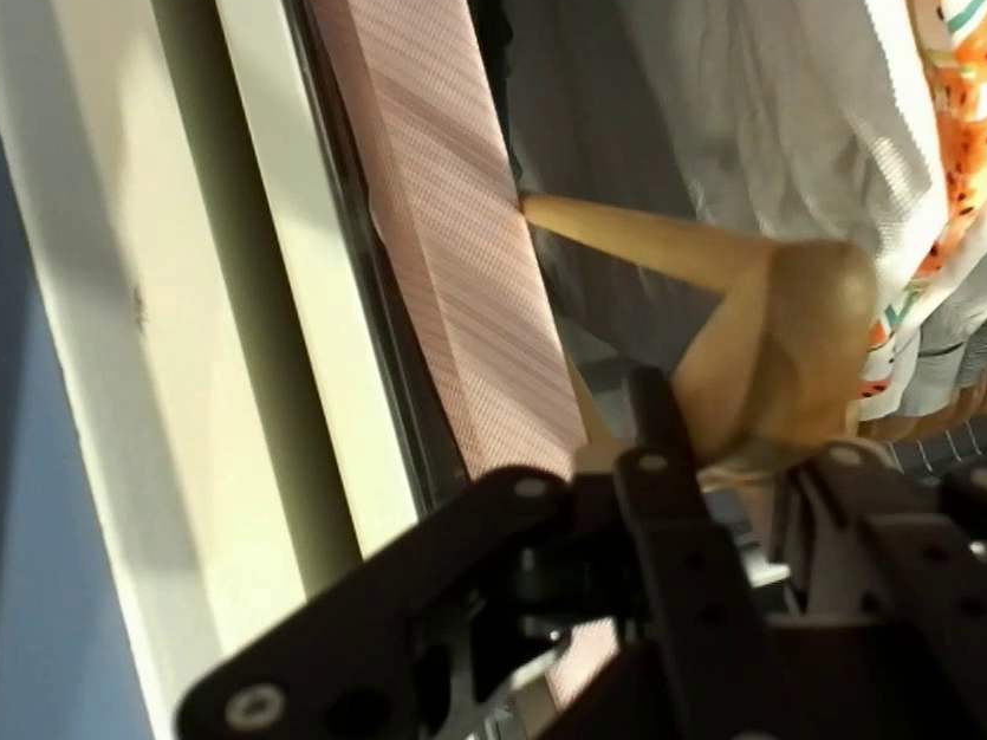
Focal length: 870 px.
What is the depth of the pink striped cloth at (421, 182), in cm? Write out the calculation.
True size ≈ 4.4 cm
Opposite edges: (370, 198), (506, 158)
Apparent size = √((506 - 370)² + (198 - 158)²) = 142 px
Depth = focal length · true size / apparent size = 870 · 4.4 / 142 = 27.0 cm
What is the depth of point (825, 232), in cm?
43.8
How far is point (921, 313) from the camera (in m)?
0.499
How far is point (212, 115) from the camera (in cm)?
25.1
